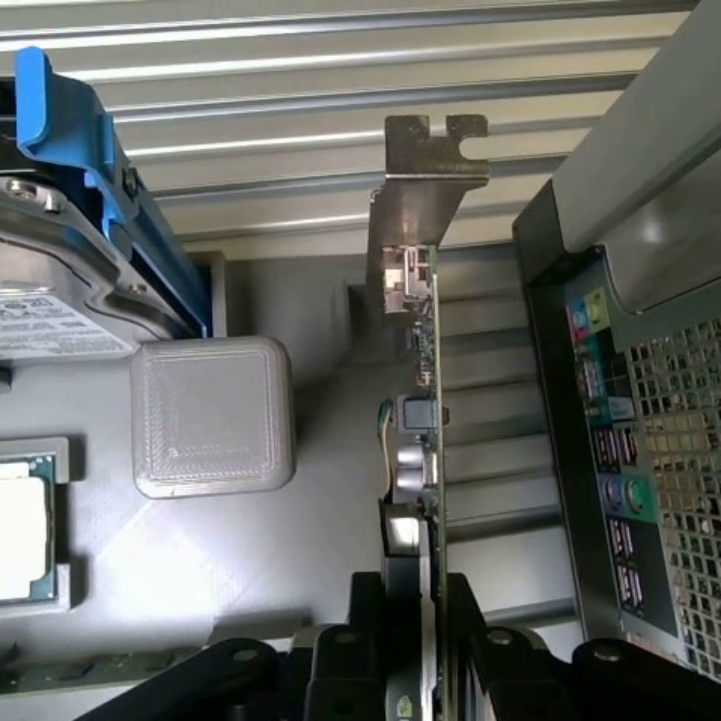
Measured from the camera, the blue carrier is ten centimetres away.
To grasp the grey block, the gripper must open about three centimetres.
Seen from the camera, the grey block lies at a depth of eleven centimetres.
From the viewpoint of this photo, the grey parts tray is twenty-four centimetres away.
